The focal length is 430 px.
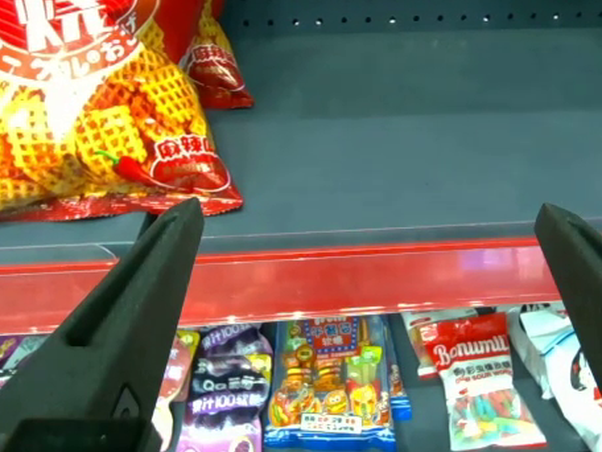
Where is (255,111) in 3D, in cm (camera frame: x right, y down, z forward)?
(-3.5, -9.1, 35.0)

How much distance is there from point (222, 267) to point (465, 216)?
0.467ft

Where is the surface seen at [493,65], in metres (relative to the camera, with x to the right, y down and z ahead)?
(0.179, -0.150, 0.388)

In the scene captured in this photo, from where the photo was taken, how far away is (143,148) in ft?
0.81

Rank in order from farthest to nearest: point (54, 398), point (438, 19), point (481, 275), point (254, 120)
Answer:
point (438, 19) → point (254, 120) → point (481, 275) → point (54, 398)

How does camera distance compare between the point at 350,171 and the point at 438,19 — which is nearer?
the point at 350,171

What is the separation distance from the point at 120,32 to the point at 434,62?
10.89 inches

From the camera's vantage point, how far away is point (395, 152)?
11.68 inches

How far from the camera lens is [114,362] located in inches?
2.95

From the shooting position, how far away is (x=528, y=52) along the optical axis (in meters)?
0.41

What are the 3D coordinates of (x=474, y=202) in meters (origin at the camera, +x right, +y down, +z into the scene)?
(0.105, -0.014, 0.254)

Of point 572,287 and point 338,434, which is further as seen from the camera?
point 338,434

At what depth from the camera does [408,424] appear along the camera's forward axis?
1.719 feet

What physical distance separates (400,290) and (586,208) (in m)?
0.12

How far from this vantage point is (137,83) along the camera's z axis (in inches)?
9.75

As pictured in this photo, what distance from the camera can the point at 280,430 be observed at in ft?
1.77

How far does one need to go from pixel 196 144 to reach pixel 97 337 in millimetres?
191

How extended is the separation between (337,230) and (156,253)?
15.0 cm

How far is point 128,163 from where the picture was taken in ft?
0.82

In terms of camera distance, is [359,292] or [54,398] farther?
[359,292]

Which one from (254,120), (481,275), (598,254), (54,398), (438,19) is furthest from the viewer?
(438,19)

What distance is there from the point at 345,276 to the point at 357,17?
1.072 ft

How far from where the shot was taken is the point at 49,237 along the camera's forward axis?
0.861ft
